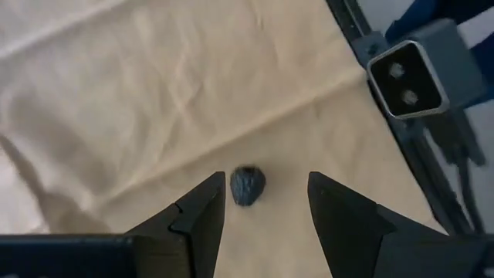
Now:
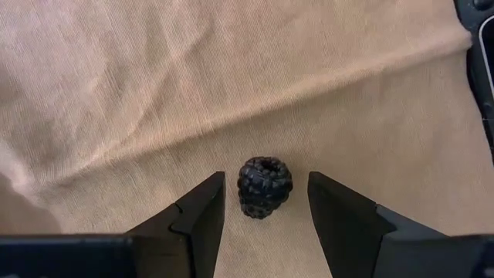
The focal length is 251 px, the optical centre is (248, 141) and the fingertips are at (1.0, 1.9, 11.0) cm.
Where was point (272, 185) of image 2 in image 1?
[251, 181]
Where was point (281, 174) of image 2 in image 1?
[256, 174]
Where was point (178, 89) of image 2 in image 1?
[184, 129]
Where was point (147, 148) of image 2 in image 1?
[168, 170]
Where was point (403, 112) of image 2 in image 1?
[333, 125]
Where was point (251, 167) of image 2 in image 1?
[237, 171]
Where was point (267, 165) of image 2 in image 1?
[247, 169]
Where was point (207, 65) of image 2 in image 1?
[201, 112]
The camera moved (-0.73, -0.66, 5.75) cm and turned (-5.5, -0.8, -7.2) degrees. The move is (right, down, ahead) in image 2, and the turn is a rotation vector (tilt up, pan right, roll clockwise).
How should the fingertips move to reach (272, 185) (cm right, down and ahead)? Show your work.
In image 1: (251, 181)
Lens distortion: small
Corrected for the turn = (251, 181) rotated by (5.5, 0.8, 7.2) degrees = (251, 157)
Disparity in y = 157 - 185 = -28 px
Pixels from centre = 157 - 141 = 16 px
Depth = (focal length * move down - pixels from centre * move ahead) / disparity = (251 * (-0.66) - 16 * 5.75) / (-28) = (-165.66 - 92) / (-28) = -257.66 / (-28) = 9.2 cm
Right of the camera = (x - centre x) * depth / focal length = (272 - 248) * 9.2 / 251 = 0.9 cm
Down from the camera = (y - centre y) * depth / focal length = (185 - 141) * 9.2 / 251 = 1.6 cm
From the fingertips = (right, down, depth) - fingertips = (0.9, 1.6, 9.2) - (1.0, 1.9, 11.0) = (-0.1, -0.3, -1.8) cm
Is that point where the fingertips would close? yes
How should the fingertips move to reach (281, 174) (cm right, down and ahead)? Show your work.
In image 1: (256, 174)
Lens distortion: small
Corrected for the turn = (256, 174) rotated by (5.5, 0.8, 7.2) degrees = (257, 151)
Disparity in x = 257 - 281 = -24 px
Pixels from centre = 257 - 248 = 9 px
Depth = (focal length * move right - pixels from centre * move ahead) / disparity = (251 * (-0.73) - 9 * 5.75) / (-24) = (-183.23 - 51.75) / (-24) = -234.98 / (-24) = 9.8 cm
Right of the camera = (x - centre x) * depth / focal length = (281 - 248) * 9.8 / 251 = 1.3 cm
Down from the camera = (y - centre y) * depth / focal length = (174 - 141) * 9.8 / 251 = 1.3 cm
From the fingertips = (right, down, depth) - fingertips = (1.3, 1.3, 9.8) - (1.0, 1.9, 11.0) = (0.3, -0.6, -1.2) cm
Is that point where the fingertips would close? yes
